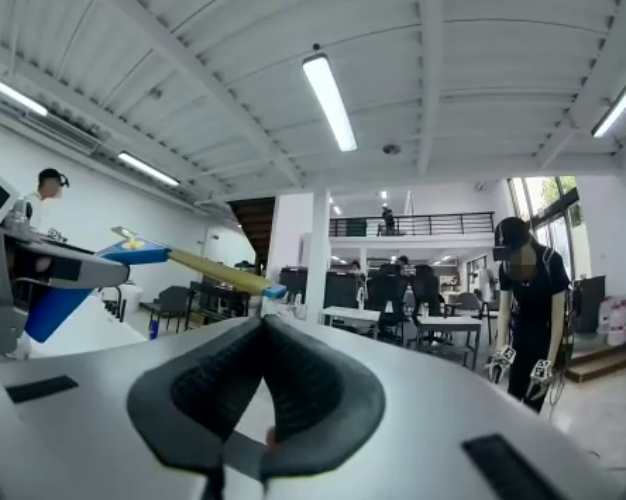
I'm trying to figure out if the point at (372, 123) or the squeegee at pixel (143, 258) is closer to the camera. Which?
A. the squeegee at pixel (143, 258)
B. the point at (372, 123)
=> A
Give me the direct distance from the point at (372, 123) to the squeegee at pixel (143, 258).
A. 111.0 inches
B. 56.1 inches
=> A
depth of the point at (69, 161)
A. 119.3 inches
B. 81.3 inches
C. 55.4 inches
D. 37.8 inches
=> B
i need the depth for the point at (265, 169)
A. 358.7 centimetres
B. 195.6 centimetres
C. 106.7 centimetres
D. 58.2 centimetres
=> A
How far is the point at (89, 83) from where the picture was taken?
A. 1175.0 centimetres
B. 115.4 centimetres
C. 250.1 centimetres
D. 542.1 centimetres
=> B
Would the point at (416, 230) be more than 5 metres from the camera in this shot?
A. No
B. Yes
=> B
